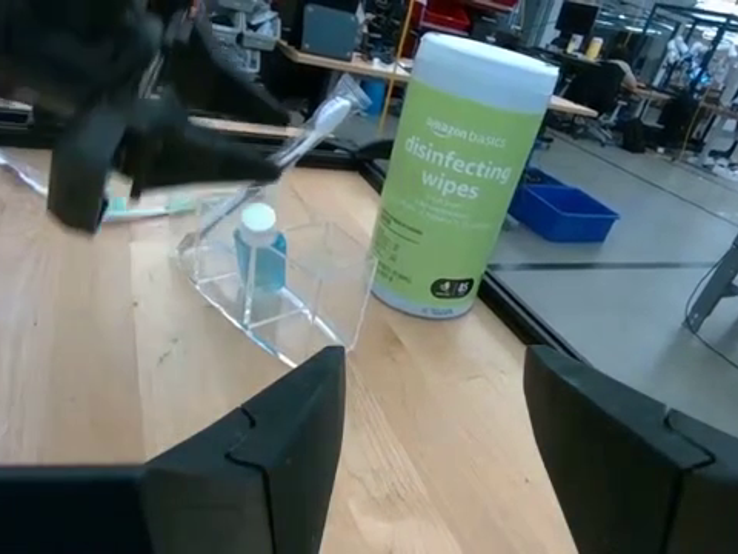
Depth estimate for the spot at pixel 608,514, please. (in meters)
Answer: Around 0.072 meters.
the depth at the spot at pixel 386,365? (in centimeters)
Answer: The spot at pixel 386,365 sits about 36.2 centimeters away.
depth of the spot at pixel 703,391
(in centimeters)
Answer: The depth is 199.0 centimeters.
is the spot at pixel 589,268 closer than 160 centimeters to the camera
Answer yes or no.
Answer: No
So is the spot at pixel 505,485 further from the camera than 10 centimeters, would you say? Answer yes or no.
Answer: Yes
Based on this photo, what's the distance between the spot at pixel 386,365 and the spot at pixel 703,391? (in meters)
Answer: ~2.170 meters
